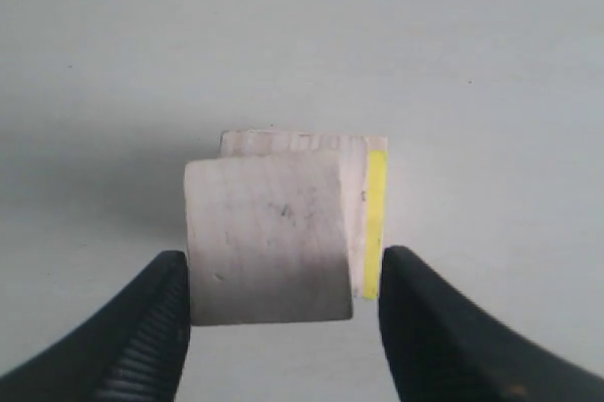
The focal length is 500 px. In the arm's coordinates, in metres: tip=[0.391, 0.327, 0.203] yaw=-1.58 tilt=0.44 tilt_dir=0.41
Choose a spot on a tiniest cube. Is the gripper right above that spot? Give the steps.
Tiniest cube: pixel (266, 237)
Spot straight below the gripper: (285, 286)
Gap right in the picture ≈ -0.004 m
Gap up in the picture ≈ 0.012 m
Picture right, in the arm's axes = (cos(yaw), sin(yaw)) = (cos(-1.58), sin(-1.58)) = (-0.009, -1.000)
Picture up, in the arm's axes = (-sin(yaw), cos(yaw)) = (1.000, -0.009)
Move = gap right * picture right + gap up * picture up = -0.004 * (-0.009, -1.000) + 0.012 * (1.000, -0.009) = (0.012, 0.004) m
New position = tip + move = (0.391, 0.327) + (0.012, 0.004) = (0.403, 0.331) m
Length of the move = sqrt(0.012^2 + 0.004^2) = 0.013 m
Lined up (within 0.02 m)? 0.013 < 0.02, so yes
